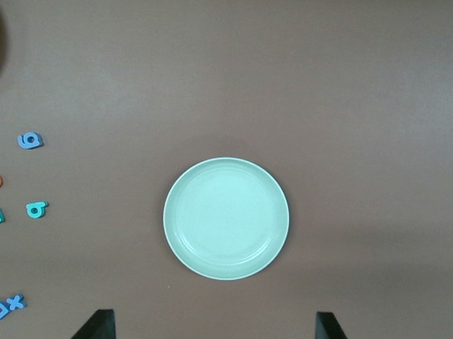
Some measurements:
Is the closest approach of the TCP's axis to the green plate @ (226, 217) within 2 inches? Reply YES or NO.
YES
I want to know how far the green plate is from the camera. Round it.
22 inches
